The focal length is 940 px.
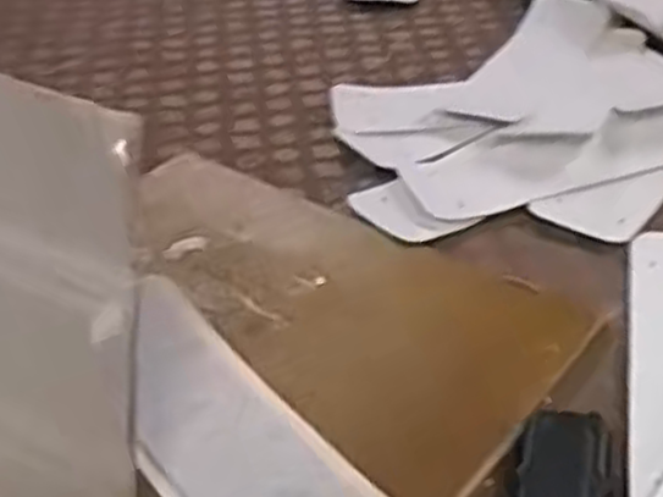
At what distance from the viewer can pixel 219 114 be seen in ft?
3.003

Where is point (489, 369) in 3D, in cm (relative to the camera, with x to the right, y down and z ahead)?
(9.9, 7.5, 58.4)

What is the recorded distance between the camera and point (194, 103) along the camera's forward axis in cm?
93.7

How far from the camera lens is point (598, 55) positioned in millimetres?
903

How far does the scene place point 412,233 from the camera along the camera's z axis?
2.315 feet

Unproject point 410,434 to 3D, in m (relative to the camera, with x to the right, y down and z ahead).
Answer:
(0.048, 0.107, 0.552)

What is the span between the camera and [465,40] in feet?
3.319

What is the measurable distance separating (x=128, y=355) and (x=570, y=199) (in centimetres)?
40.3

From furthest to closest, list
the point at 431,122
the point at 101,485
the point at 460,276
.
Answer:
1. the point at 431,122
2. the point at 460,276
3. the point at 101,485

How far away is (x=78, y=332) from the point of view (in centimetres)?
46.3

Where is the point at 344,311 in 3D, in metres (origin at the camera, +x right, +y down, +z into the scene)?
(0.011, 0.042, 0.640)

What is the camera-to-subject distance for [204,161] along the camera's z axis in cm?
83.9

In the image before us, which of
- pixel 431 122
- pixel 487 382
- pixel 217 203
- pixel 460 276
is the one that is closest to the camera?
pixel 487 382

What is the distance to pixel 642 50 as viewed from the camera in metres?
0.903

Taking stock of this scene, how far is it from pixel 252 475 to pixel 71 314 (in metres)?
0.139

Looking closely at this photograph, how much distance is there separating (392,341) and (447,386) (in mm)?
53

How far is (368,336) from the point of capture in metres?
0.618

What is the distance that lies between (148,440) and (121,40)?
620 millimetres

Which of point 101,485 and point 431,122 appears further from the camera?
point 431,122

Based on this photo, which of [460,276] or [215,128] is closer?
[460,276]

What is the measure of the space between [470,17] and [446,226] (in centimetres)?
42.7

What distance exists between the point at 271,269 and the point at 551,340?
204 mm

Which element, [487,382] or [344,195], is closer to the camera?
[487,382]
